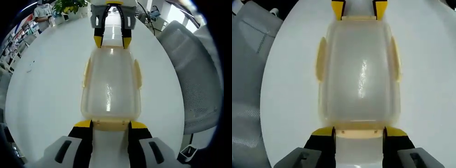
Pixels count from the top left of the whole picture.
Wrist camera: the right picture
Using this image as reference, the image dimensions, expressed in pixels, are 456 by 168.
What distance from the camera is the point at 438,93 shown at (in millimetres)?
107

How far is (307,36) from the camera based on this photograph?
16.8 centimetres

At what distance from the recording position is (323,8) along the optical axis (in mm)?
184

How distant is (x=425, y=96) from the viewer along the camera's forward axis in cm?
11.2

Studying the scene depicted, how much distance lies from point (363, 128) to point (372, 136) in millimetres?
16

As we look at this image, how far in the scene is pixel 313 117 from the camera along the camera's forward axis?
0.134 meters

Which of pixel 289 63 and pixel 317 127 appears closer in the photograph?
pixel 317 127

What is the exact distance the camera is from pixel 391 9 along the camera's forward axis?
15.6 cm

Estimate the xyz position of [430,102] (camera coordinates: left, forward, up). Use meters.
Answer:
(-0.135, 0.108, -0.030)

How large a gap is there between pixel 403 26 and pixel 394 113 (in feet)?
0.543

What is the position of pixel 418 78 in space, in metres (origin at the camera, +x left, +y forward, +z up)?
(-0.115, 0.119, 0.009)

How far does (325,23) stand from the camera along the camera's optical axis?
0.168m

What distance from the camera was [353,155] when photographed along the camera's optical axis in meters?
0.113

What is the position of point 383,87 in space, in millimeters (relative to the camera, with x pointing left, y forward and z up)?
(-54, 125, -5)

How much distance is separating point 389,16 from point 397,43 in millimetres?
75

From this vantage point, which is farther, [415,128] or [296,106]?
[296,106]

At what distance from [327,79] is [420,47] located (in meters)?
0.173

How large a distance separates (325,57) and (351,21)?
0.088 m

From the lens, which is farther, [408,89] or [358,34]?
[358,34]

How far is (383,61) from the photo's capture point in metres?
0.133
